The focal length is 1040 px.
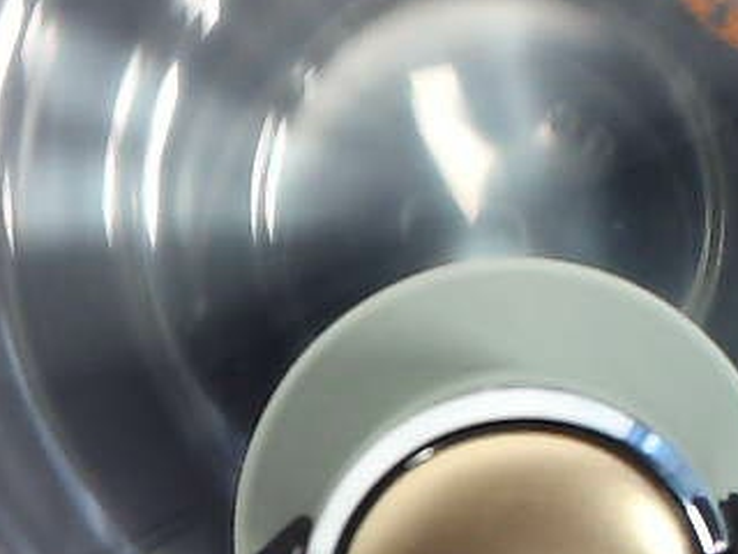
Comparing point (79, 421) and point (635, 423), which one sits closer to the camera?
point (635, 423)

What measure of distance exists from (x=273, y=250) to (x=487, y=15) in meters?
0.092

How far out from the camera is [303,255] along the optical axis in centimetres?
31.3

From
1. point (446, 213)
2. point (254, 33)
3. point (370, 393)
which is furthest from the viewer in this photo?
point (446, 213)

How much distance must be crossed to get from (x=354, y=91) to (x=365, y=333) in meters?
0.187

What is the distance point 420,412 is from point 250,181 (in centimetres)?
20.7

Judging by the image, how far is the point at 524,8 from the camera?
0.297 metres

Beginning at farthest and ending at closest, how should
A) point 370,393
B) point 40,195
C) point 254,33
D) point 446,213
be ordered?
point 446,213 > point 254,33 > point 40,195 > point 370,393

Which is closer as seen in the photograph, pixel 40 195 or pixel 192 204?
pixel 40 195

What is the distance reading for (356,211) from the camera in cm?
31.2

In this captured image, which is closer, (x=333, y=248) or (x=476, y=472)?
(x=476, y=472)

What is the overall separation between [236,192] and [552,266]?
190mm

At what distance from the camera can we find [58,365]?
0.853 feet

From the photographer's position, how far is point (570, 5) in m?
0.294

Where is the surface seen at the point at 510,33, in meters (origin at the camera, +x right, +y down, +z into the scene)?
(0.041, -0.070, 0.300)

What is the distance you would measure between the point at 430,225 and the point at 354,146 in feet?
0.104

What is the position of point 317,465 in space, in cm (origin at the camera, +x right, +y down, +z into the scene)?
(-0.6, 2.3, 13.1)

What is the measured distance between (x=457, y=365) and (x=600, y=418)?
2.1 cm

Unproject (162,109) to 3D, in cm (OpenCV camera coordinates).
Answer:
(-5.2, -4.3, 28.4)

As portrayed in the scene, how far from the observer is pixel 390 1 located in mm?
301

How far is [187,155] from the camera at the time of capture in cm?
29.5

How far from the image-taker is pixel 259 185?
30.8 cm

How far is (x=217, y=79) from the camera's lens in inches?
11.44
